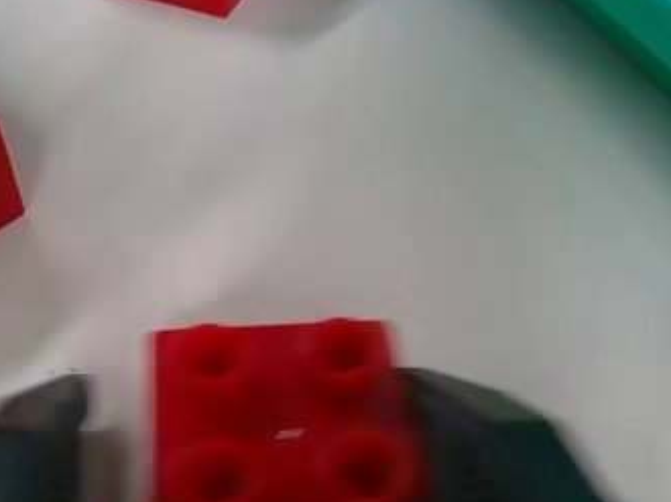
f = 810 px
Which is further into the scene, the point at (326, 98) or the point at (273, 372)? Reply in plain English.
The point at (326, 98) is farther.
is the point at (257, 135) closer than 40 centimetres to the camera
Yes
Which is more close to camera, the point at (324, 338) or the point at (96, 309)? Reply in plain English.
Closer: the point at (324, 338)
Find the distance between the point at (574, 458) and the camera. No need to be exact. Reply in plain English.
About 8 centimetres from the camera.
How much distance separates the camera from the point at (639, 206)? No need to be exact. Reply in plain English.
Looks like 15 centimetres.
